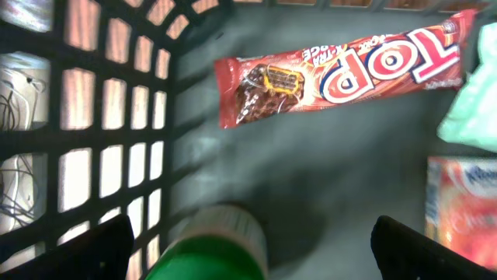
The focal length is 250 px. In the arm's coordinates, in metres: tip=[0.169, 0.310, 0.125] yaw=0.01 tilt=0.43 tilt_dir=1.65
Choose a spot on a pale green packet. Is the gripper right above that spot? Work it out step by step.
Pale green packet: at (468, 125)
Spot straight below the gripper: (253, 178)
Offset right in the image ≈ 0.149 m
Offset up in the image ≈ 0.043 m
Image right, in the arm's axes = (cos(yaw), sin(yaw)) = (cos(0.01), sin(0.01)) = (1.000, 0.010)
Image up, in the arm's axes = (-sin(yaw), cos(yaw)) = (-0.010, 1.000)
Move = offset right × image right + offset up × image up = 0.149 × (1.000, 0.010) + 0.043 × (-0.010, 1.000) = (0.149, 0.044) m
Goal = tip + move = (0.169, 0.310) + (0.149, 0.044) = (0.318, 0.354) m
Distance to move = √(0.149² + 0.044²) = 0.155 m
Lined up (within 0.02 m)? 0.155 ≥ 0.02, so no
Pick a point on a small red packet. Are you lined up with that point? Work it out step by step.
Small red packet: at (316, 78)
Spot straight below the gripper: (253, 178)
Offset right in the image ≈ 0.045 m
Offset up in the image ≈ 0.076 m
Image right, in the arm's axes = (cos(yaw), sin(yaw)) = (cos(0.01), sin(0.01)) = (1.000, 0.010)
Image up, in the arm's axes = (-sin(yaw), cos(yaw)) = (-0.010, 1.000)
Move = offset right × image right + offset up × image up = 0.045 × (1.000, 0.010) + 0.076 × (-0.010, 1.000) = (0.044, 0.076) m
Goal = tip + move = (0.169, 0.310) + (0.044, 0.076) = (0.213, 0.386) m
Distance to move = √(0.044² + 0.076²) = 0.088 m
Lined up (within 0.02 m)? 0.088 ≥ 0.02, so no
